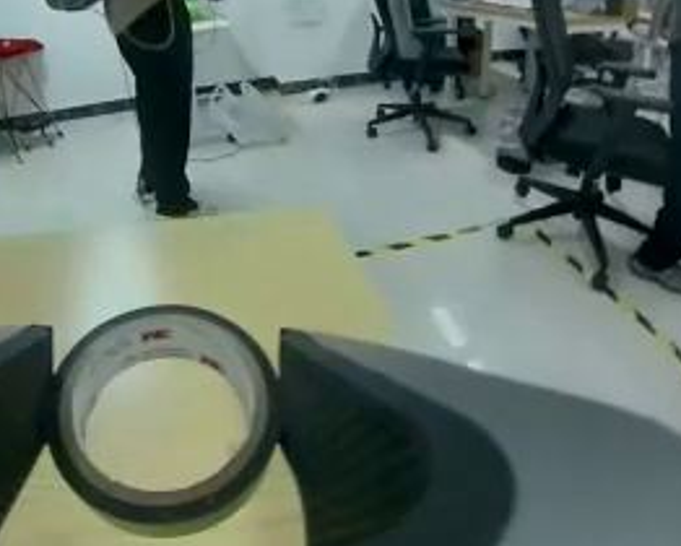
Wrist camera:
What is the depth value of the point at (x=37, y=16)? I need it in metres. 1.95 m
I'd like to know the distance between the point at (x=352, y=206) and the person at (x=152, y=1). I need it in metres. 1.18 m
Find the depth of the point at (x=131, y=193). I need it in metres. 1.82 m
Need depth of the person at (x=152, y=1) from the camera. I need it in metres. 0.96 m
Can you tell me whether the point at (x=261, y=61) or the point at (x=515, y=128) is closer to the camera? the point at (x=515, y=128)
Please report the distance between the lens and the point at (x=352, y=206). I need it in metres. 1.79 m
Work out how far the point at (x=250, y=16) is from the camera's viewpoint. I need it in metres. 2.58 m
